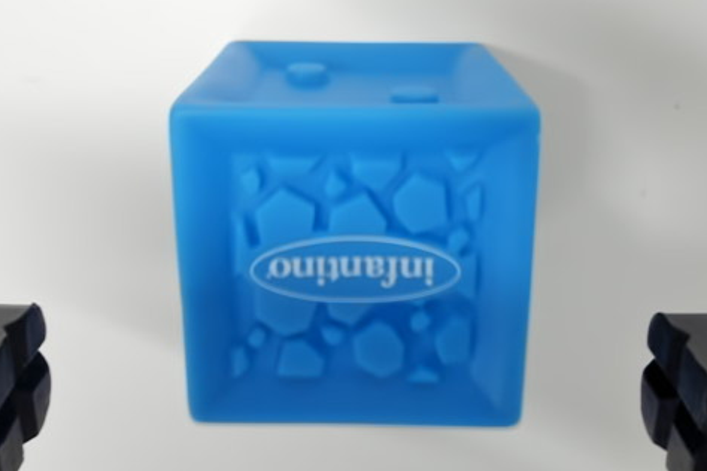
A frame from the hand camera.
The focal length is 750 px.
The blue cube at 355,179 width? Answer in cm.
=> 5.3cm
